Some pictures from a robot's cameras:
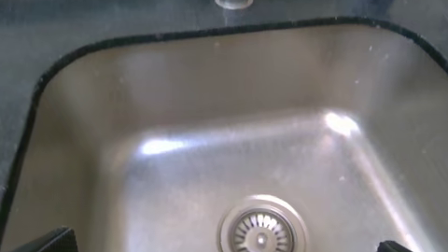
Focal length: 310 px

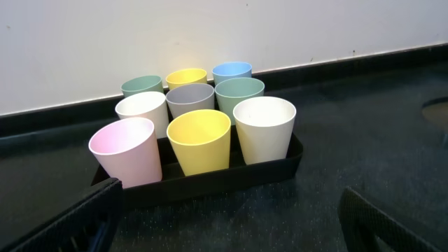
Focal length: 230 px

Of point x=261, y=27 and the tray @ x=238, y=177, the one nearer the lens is the tray @ x=238, y=177.
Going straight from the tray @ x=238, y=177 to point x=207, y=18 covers 0.341 metres.
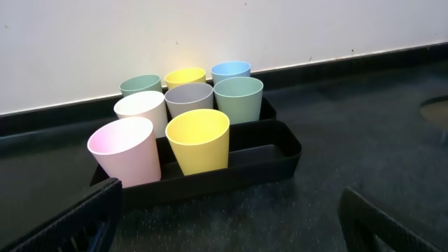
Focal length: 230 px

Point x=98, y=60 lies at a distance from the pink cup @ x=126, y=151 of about 0.323 metres.
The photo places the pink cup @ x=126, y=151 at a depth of 0.250 metres.
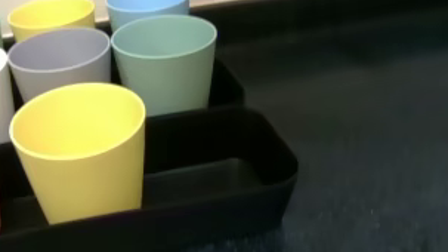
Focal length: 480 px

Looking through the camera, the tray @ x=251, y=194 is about 0.294 metres away.
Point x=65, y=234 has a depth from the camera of 0.263 metres.
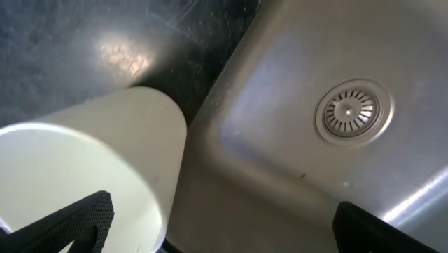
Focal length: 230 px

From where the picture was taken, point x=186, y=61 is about 0.154 metres away.
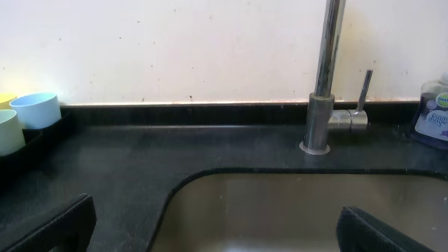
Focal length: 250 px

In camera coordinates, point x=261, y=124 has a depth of 0.505 metres.
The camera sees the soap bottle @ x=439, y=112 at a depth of 0.415 metres.
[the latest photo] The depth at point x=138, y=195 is 0.330 metres.
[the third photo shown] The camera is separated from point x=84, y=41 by 0.456 metres.
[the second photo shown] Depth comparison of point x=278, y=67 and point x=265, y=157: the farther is point x=278, y=67.
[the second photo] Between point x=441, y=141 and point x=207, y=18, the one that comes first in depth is point x=441, y=141.
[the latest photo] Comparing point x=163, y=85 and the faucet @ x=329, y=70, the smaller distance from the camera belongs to the faucet @ x=329, y=70.
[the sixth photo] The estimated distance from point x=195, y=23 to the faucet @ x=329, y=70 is 0.244 metres.
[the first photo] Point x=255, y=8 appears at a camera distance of 0.389 metres.
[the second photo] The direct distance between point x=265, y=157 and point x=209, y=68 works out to 0.294 metres.
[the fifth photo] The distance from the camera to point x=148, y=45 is 0.150 metres.
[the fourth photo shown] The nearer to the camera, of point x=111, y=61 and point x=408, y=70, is point x=111, y=61.
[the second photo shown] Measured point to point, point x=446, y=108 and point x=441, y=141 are 0.133 metres apart.
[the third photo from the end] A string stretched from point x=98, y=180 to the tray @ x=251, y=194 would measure 0.093 metres.
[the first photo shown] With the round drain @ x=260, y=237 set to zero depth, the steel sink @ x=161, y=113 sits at 0.064 metres.
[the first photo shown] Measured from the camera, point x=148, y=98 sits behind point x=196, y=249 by 0.055 metres.
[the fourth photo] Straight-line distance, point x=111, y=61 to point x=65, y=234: 0.176 metres.
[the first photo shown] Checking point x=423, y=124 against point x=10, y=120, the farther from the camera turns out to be point x=423, y=124.
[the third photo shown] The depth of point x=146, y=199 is 0.280 metres.
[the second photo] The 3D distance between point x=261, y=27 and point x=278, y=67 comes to 0.101 metres.
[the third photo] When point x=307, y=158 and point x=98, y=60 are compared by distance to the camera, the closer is point x=307, y=158.
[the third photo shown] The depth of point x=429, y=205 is 0.245 metres.
